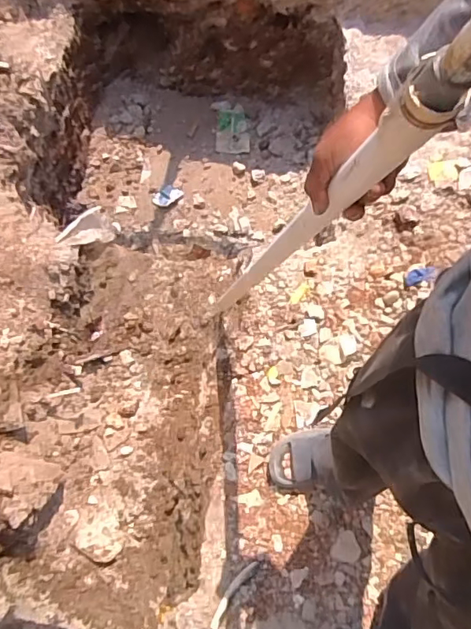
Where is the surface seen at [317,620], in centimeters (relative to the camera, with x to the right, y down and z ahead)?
(16.5, 61.7, 103.1)

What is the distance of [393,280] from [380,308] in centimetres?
8.2

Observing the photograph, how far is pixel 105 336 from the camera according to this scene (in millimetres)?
1413

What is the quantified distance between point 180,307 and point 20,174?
0.60 meters

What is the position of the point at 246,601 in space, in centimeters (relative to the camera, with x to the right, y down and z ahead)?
(2.1, 58.1, 103.3)

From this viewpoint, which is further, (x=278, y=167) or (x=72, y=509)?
(x=278, y=167)

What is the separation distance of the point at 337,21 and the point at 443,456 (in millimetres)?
1792

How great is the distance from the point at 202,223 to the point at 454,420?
5.656 feet

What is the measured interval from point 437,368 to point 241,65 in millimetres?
1947

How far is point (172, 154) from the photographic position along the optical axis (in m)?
2.07

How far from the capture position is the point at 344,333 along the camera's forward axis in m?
1.25

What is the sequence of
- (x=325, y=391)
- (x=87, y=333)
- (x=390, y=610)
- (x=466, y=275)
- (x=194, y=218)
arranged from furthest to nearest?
(x=194, y=218)
(x=87, y=333)
(x=325, y=391)
(x=390, y=610)
(x=466, y=275)

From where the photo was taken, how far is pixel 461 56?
0.29 m

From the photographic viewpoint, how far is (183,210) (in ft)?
6.58

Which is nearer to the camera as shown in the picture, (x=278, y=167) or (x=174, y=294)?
(x=174, y=294)

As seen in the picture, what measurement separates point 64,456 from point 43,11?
1441 millimetres

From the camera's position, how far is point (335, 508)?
109.9 centimetres

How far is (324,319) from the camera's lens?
1264 mm

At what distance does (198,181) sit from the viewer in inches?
80.70

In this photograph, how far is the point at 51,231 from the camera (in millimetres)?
1378

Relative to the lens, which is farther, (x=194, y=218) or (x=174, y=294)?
(x=194, y=218)

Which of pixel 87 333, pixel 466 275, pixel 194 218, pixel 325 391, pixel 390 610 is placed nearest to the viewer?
pixel 466 275

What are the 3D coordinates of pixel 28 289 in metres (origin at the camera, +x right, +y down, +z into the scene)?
(-0.519, -0.062, 1.281)
